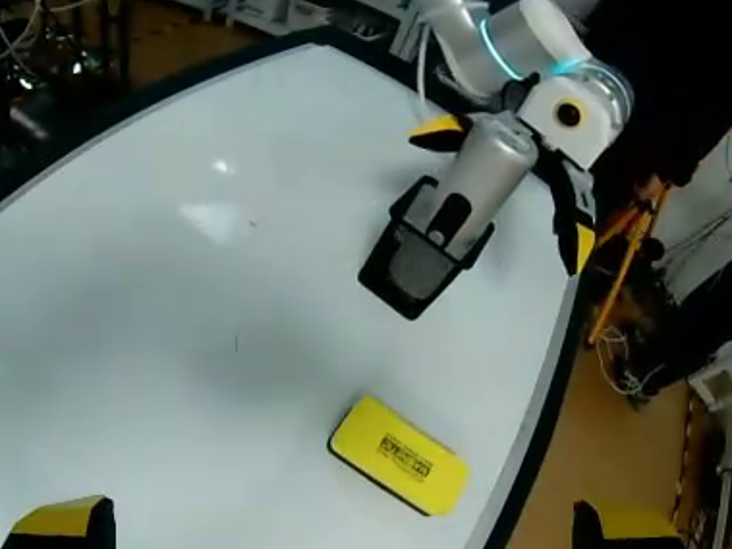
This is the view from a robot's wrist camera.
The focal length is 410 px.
**Question:** Given 450 mm, is the eraser seen at (402,455) nearer the camera than that? Write 1 for yes and 0 for no.
**Answer:** 1

**Question:** Could you estimate how far pixel (452,426) is from the camera?
**Answer:** 338 mm

**Question:** Am I right that pixel (128,428) is closer to the camera than pixel (437,267), or not? Write 1 for yes and 0 for no.
**Answer:** 1

**Question:** What's the as-the-crow-flies distance from pixel (452,426) to the eraser seen at (402,455)?
**Answer:** 76 mm

